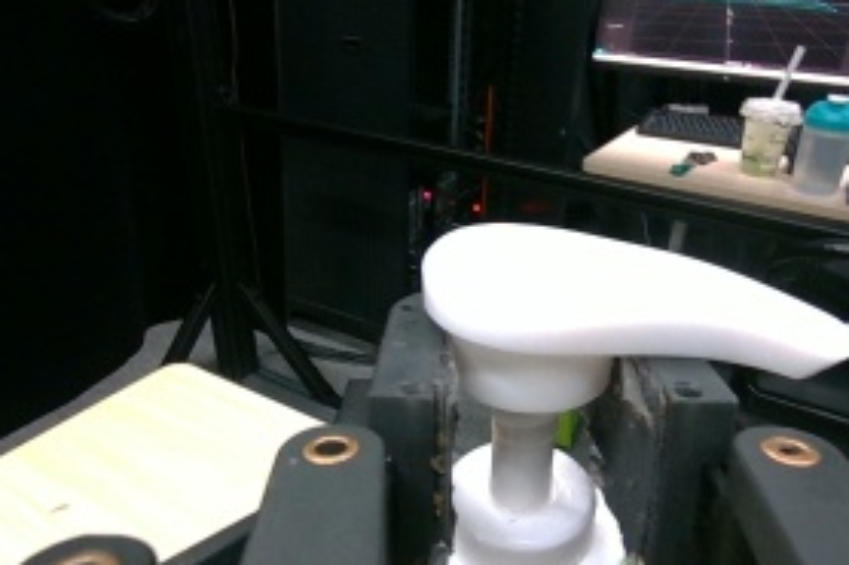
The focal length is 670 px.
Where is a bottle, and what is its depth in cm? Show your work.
Location: (832, 117)
Opposite edges: (808, 190), (843, 95)
Apparent size = √((843 − 808)² + (190 − 95)²) = 101 px
True size ≈ 15.9 cm
Distance = focal length × true size / apparent size = 670 × 15.9 / 101 = 105.5 cm
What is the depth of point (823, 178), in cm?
112.6
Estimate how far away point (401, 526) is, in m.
0.079
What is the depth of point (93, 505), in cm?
59.4
